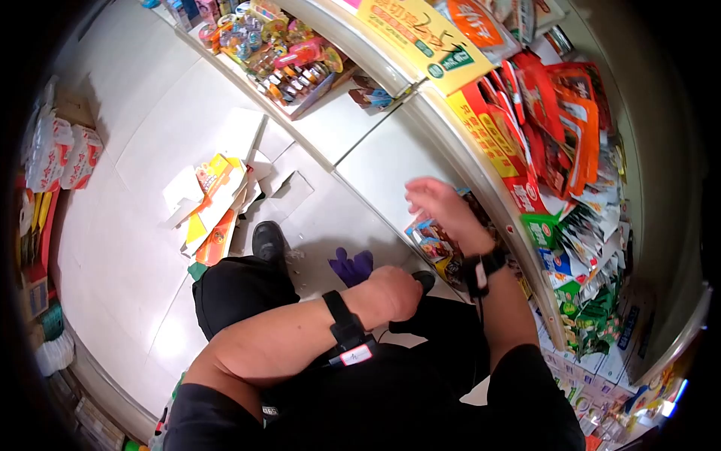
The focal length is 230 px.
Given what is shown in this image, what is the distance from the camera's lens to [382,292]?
290mm

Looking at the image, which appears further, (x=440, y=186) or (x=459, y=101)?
(x=440, y=186)

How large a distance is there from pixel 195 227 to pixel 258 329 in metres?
0.608

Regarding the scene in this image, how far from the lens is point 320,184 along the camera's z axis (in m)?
0.771

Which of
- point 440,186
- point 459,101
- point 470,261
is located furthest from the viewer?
point 440,186

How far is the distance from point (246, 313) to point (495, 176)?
0.375m

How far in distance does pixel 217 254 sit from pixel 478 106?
0.769m

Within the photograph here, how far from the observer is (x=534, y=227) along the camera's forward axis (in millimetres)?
282

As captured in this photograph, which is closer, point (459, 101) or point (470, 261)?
point (459, 101)

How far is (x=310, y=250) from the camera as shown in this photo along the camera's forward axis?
0.780 meters

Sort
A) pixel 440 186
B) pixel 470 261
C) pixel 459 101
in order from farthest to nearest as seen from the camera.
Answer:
pixel 440 186 → pixel 470 261 → pixel 459 101

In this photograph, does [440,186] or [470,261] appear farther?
[440,186]

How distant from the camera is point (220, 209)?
2.057 feet

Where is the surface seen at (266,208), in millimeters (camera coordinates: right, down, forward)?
(-330, -70, 717)

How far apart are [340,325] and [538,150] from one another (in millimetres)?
295

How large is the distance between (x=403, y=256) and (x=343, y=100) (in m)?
0.589

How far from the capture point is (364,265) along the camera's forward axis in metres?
0.407

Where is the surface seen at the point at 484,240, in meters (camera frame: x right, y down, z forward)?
(0.196, 0.018, 0.345)

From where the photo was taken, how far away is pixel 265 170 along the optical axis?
27.44 inches

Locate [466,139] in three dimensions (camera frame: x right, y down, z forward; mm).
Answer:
(127, -114, 256)

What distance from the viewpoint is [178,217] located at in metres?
0.534

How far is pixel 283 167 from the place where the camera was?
721 mm

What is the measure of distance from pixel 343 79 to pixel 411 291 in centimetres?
56.5
